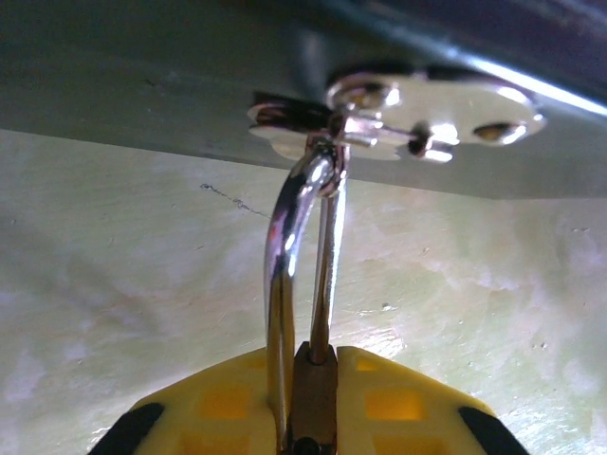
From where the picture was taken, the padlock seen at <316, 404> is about 7.2 centimeters away.
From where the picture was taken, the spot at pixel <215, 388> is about 7.0 centimeters away.
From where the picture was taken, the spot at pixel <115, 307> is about 11.1 centimeters away.
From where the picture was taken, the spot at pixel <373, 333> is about 13.8 centimeters away.
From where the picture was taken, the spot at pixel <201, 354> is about 11.9 centimeters away.
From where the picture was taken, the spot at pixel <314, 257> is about 12.9 centimeters away.
